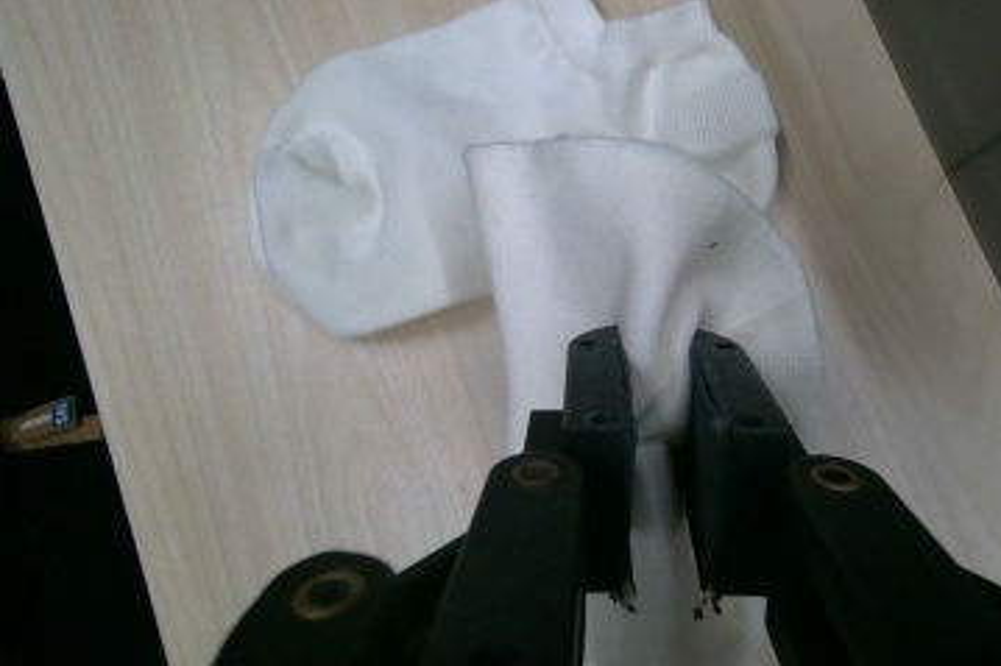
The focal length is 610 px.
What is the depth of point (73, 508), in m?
0.255
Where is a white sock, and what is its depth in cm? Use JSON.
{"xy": [528, 73], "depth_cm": 17.9}
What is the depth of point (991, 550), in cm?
16.4
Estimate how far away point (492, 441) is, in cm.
17.0
